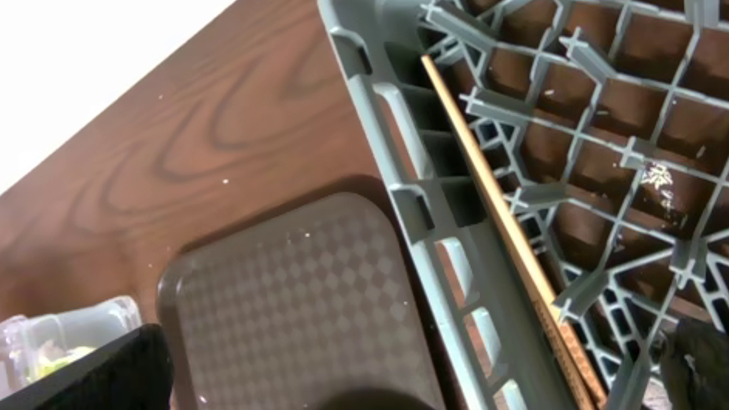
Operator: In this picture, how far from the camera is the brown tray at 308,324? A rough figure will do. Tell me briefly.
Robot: That's 430 millimetres.
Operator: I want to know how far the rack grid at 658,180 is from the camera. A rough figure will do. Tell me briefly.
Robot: Estimated at 267 millimetres.
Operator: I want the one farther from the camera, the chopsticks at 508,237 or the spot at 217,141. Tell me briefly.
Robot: The farther one is the spot at 217,141.
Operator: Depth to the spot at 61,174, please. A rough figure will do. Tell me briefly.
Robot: Its depth is about 674 millimetres.
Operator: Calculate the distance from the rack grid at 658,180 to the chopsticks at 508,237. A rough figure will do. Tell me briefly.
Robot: Roughly 90 millimetres in a straight line.
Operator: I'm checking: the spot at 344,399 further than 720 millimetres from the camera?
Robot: no
